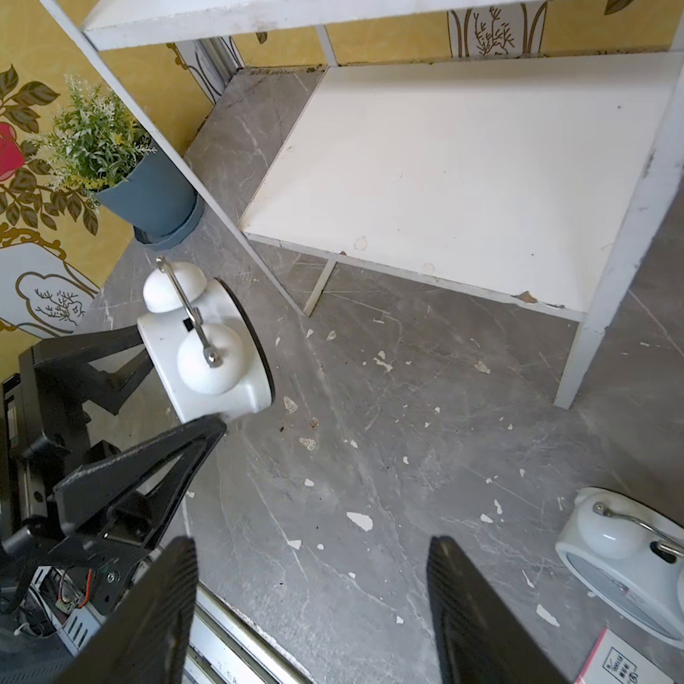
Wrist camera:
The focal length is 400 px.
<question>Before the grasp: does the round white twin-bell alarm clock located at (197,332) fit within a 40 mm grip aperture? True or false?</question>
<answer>False.</answer>
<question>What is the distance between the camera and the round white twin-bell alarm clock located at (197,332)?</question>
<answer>About 203 mm.</answer>
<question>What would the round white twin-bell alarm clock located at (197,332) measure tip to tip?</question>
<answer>About 92 mm.</answer>
